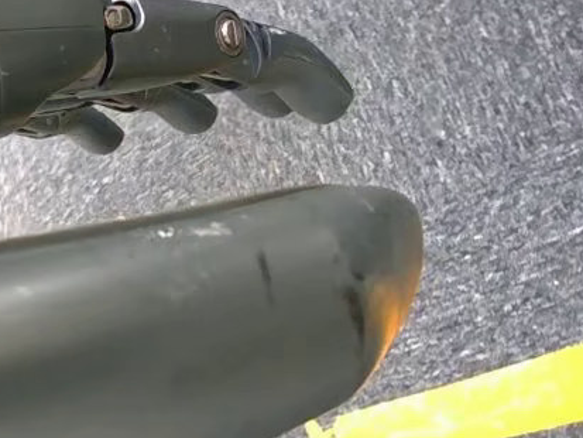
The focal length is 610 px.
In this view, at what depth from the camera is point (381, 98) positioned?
2.131 feet

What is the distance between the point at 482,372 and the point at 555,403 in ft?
0.19

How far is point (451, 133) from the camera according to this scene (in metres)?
0.60

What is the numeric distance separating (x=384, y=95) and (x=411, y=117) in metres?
0.04

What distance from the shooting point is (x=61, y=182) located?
928 millimetres

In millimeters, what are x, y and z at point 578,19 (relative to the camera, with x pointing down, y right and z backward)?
(-167, 236, -568)

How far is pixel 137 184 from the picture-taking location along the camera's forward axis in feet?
2.71

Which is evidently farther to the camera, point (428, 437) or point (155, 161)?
point (155, 161)

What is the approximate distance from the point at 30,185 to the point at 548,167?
77.6 centimetres

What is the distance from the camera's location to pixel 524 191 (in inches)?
21.68

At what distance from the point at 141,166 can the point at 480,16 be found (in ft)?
1.48

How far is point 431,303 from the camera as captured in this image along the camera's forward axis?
1.860 ft

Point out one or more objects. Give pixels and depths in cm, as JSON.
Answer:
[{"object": "grey carpet", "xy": [572, 120], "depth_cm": 54.7}]

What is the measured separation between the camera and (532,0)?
593 millimetres

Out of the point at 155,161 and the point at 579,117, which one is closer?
the point at 579,117

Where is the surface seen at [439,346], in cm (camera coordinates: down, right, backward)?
(11.2, 12.5, -55.3)

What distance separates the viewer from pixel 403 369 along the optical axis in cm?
56.5
